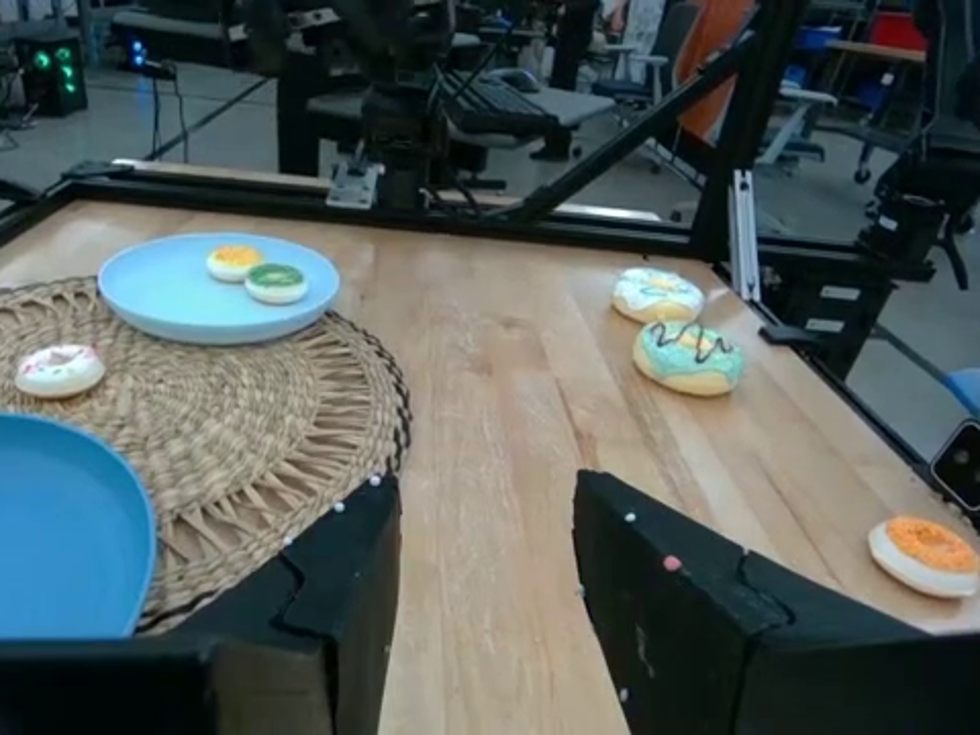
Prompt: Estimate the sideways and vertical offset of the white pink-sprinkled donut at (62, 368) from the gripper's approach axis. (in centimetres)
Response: left by 22.8cm, down by 7.7cm

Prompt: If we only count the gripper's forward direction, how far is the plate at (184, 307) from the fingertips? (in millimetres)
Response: approximately 398mm

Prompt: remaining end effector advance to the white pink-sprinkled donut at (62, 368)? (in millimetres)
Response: approximately 279mm

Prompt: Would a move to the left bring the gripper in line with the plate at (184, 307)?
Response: yes

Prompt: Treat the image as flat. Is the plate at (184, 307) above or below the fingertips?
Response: above

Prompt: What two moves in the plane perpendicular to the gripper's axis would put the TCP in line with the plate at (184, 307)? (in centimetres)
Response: left by 19.3cm, down by 6.9cm

